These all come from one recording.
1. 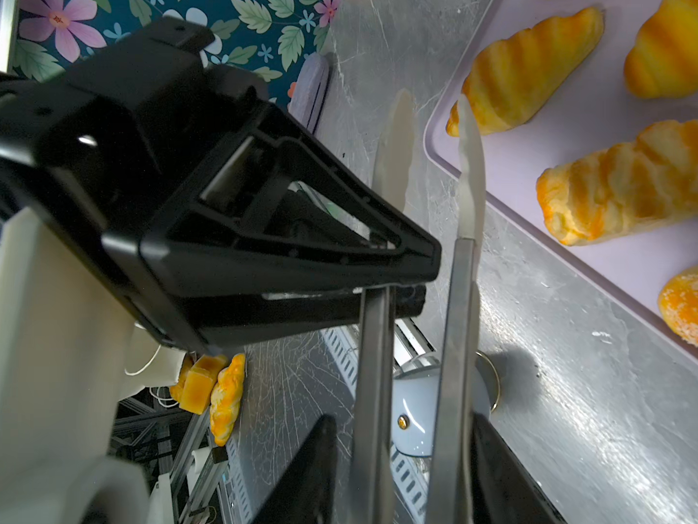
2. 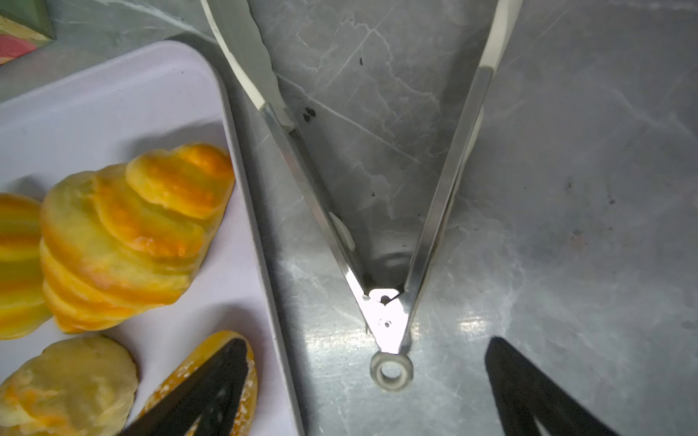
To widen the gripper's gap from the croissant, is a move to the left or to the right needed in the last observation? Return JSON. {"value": "right"}
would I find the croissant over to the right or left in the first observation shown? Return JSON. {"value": "right"}
